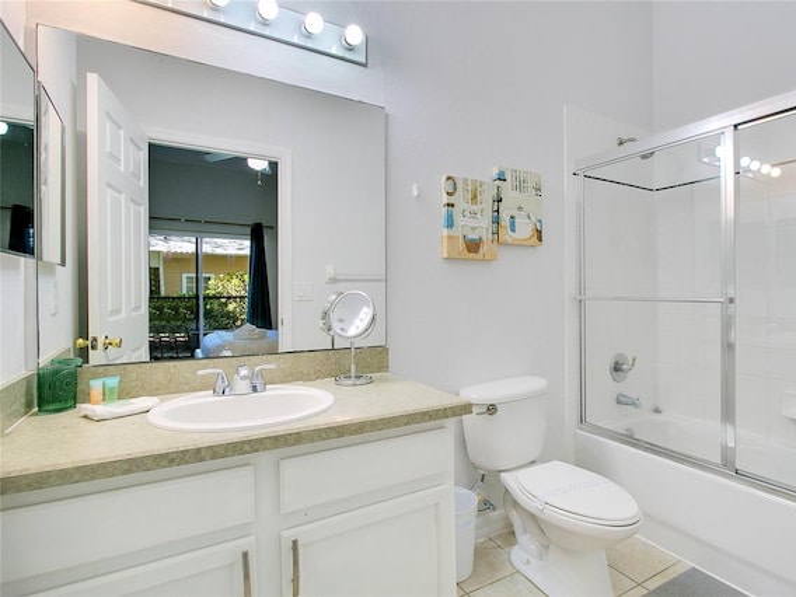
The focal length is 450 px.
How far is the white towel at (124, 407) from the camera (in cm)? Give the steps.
Opposite edges: (79, 412), (159, 403)
Actual span ≈ 20.8 cm
Apparent span = √((159 − 79)² + (412 − 403)²) = 81 px
Distance from the camera = focal length × actual span ÷ apparent span = 450 × 20.8 ÷ 81 = 115.6 cm
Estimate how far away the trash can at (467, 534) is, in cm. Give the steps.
Opposite edges: (463, 487), (466, 580)
Actual span ≈ 37.2 cm
Apparent span = √((466 − 463)² + (580 − 487)²) = 93 px
Distance from the camera = focal length × actual span ÷ apparent span = 450 × 37.2 ÷ 93 = 180.0 cm
